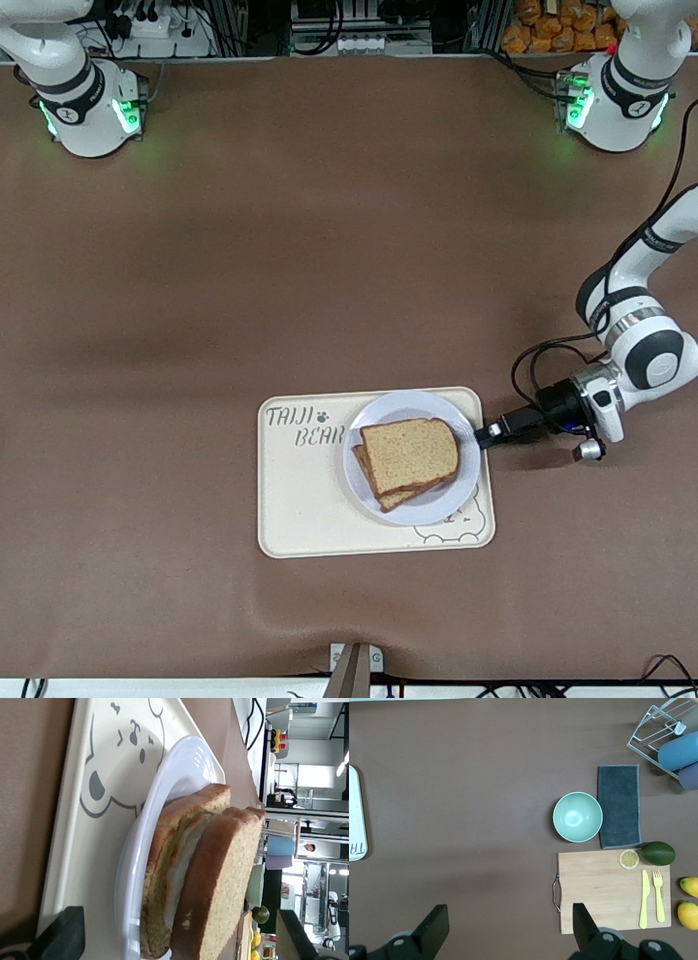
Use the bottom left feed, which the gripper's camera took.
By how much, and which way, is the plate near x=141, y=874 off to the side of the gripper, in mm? The lateral move that lines the hand up with the plate near x=141, y=874 is 20 mm to the left.
